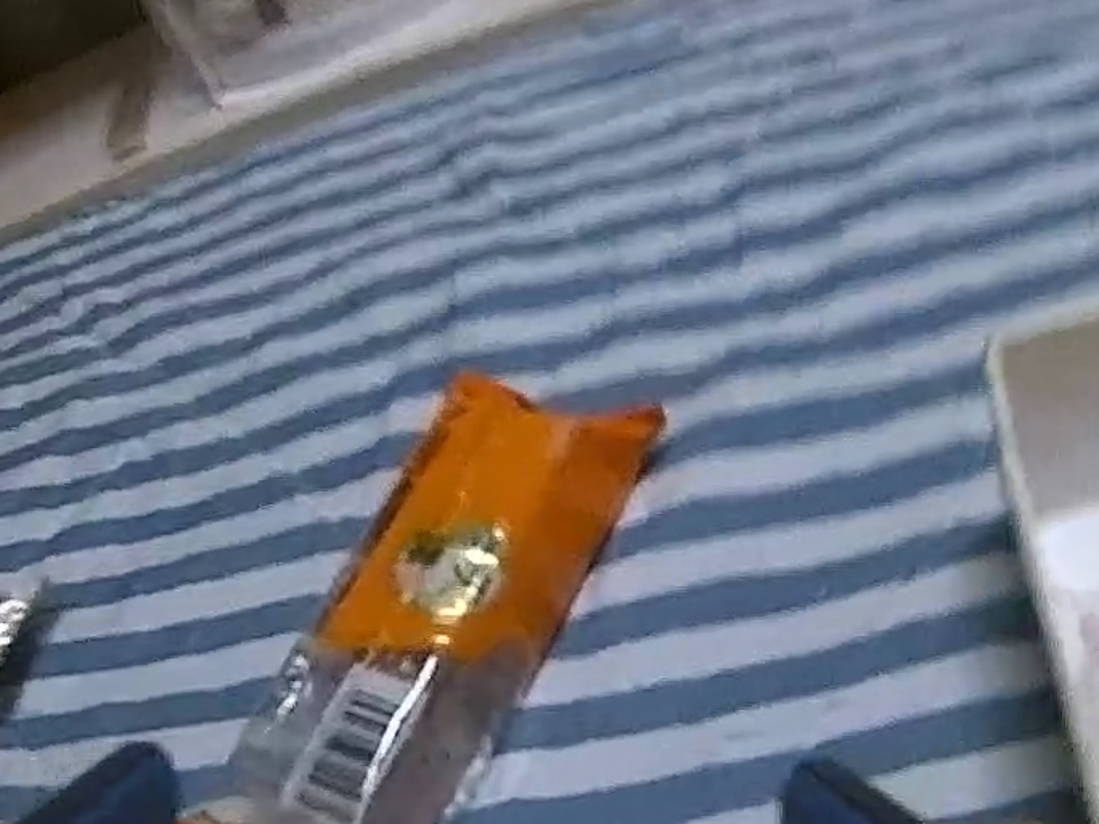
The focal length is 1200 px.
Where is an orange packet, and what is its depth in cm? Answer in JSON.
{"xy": [370, 741], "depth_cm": 22.0}
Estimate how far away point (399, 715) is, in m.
0.222
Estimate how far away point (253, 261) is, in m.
0.389
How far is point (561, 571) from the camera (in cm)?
25.2
